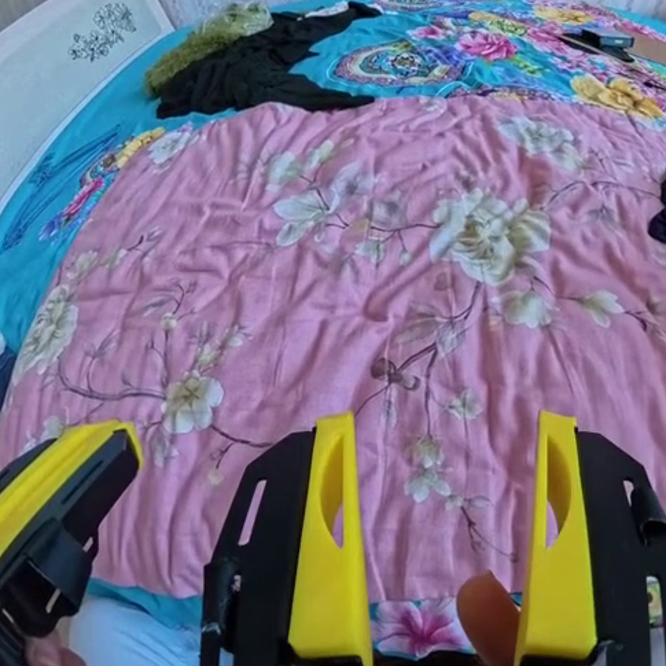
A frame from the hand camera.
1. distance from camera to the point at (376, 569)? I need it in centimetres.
~36.3 cm
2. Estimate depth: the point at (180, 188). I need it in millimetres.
~818 mm
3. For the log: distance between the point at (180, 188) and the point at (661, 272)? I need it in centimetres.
~93.6 cm
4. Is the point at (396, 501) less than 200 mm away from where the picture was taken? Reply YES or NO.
NO
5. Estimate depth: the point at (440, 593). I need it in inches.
~13.4 in
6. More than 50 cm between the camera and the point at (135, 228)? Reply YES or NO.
YES
